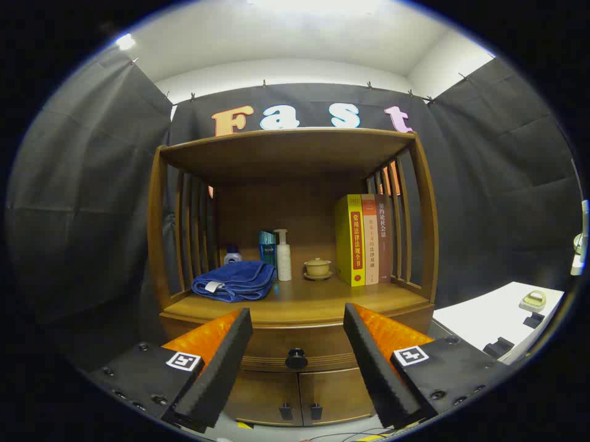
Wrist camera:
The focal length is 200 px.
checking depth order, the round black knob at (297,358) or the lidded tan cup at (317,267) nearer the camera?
round black knob
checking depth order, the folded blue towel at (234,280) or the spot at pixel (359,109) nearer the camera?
folded blue towel at (234,280)
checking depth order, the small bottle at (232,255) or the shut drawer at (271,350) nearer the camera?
shut drawer
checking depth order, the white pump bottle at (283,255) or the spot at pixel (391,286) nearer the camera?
spot at pixel (391,286)
